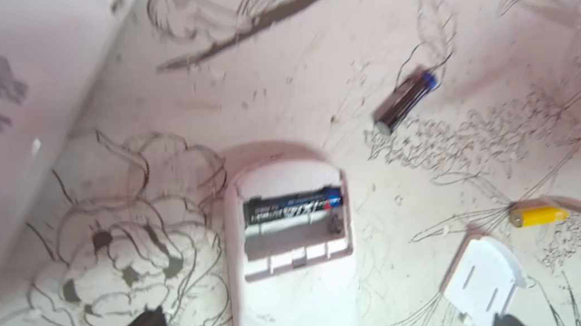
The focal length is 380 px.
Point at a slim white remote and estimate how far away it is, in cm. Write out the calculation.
Pixel: (299, 317)
Endpoints: (234, 317), (356, 308)
Size in pixels = sqrt((356 - 234)^2 + (317 - 308)^2) = 122 px
Physical size: about 5.5 cm
Distance from the camera = focal length * physical size / size in pixels = 380 * 5.5 / 122 = 17.1 cm
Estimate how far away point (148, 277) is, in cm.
15.2
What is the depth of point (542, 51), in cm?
26.3
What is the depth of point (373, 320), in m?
0.194
